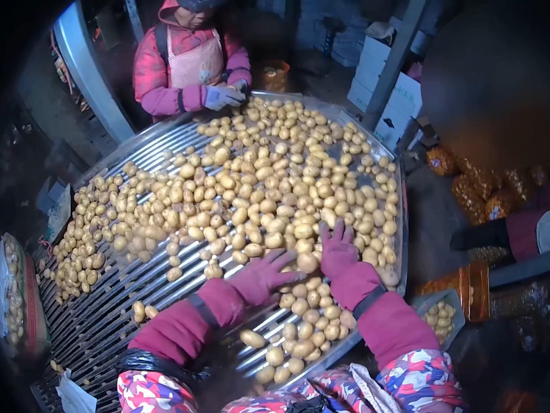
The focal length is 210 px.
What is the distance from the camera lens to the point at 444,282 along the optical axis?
785 mm

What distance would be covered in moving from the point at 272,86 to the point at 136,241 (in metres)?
1.080

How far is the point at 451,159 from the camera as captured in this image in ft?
4.170

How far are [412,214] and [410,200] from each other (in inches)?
5.59

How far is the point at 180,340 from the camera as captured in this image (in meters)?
0.264

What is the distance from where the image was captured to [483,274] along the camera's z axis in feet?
2.020

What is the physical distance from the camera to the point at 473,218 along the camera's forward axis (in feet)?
3.788

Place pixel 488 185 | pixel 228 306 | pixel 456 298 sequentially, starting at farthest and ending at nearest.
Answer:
pixel 488 185 > pixel 456 298 > pixel 228 306

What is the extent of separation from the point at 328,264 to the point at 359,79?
1.783 meters

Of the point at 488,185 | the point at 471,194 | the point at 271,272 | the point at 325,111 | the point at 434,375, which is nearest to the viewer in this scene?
the point at 434,375

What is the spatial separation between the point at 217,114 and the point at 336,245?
2.046ft

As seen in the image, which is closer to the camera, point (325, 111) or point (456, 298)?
point (456, 298)

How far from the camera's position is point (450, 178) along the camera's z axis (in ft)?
4.489

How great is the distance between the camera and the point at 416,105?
3.474 feet

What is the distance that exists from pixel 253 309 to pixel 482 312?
1.061 m

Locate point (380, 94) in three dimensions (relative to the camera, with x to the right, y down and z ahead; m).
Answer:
(0.678, -0.793, 1.173)

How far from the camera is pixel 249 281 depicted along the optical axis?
0.419m

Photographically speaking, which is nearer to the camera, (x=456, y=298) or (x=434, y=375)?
(x=434, y=375)

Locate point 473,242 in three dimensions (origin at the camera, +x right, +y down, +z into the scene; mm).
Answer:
(1459, 224, 1035)

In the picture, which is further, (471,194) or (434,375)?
(471,194)

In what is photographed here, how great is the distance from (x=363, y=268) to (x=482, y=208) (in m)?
1.616

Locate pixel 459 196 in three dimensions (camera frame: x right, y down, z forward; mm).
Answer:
(1499, -130, 1258)

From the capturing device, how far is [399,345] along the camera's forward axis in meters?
0.245
